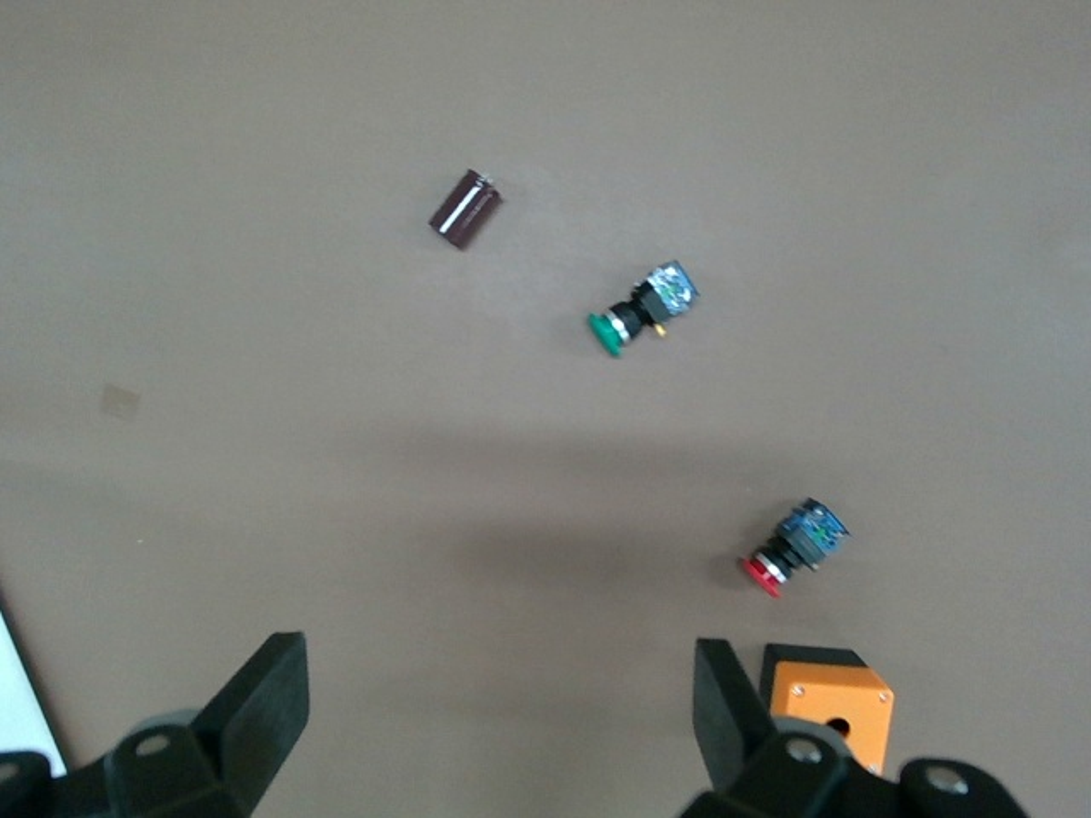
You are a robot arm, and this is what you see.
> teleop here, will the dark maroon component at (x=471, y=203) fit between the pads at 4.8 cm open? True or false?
true
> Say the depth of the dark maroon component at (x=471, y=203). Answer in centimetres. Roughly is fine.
48 cm from the camera.
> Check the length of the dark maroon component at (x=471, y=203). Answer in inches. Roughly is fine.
I make the dark maroon component at (x=471, y=203) about 2 in.
